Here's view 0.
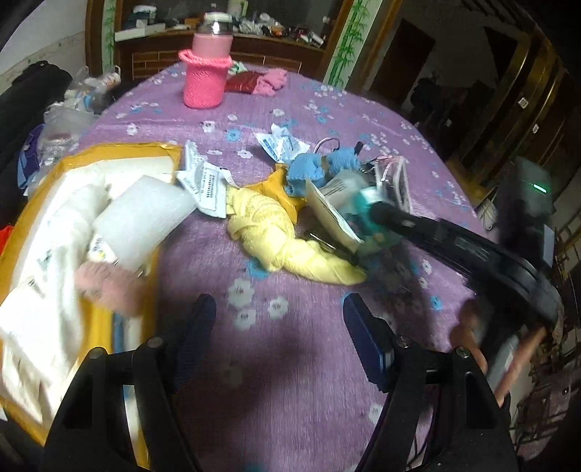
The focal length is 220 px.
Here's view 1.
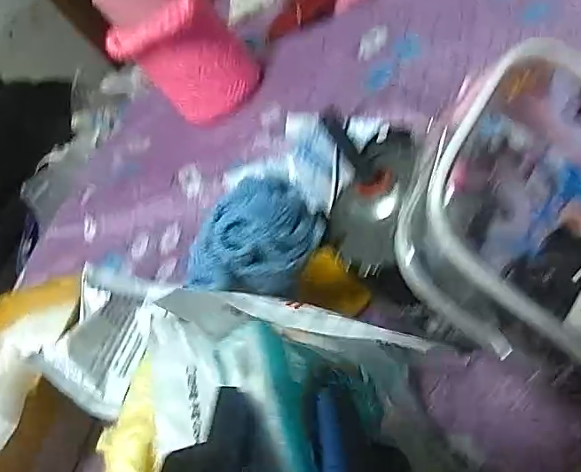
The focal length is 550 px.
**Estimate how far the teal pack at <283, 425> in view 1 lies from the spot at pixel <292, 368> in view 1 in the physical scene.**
1.6 centimeters

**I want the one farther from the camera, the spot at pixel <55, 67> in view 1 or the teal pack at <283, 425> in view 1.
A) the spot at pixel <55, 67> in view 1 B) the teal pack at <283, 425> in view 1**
A

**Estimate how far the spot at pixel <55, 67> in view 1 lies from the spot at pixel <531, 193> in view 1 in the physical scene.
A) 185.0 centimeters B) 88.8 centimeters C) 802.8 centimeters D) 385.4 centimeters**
A

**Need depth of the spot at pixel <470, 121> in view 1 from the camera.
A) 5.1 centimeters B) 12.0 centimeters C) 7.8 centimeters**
B

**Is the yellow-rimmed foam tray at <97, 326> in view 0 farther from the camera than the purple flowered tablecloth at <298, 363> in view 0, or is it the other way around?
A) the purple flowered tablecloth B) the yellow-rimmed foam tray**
A

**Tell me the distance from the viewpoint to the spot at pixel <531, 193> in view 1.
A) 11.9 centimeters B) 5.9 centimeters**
A

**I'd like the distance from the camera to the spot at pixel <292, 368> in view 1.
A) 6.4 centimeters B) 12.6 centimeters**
B

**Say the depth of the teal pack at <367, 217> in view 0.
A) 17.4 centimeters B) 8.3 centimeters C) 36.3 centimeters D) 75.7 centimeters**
A

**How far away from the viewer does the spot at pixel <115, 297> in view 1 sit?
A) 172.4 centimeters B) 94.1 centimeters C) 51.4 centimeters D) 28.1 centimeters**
D

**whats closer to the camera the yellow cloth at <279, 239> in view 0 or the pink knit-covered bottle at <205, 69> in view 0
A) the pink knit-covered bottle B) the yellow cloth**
B

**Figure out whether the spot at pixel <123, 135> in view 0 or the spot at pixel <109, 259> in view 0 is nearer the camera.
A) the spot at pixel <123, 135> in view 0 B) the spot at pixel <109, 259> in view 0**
B

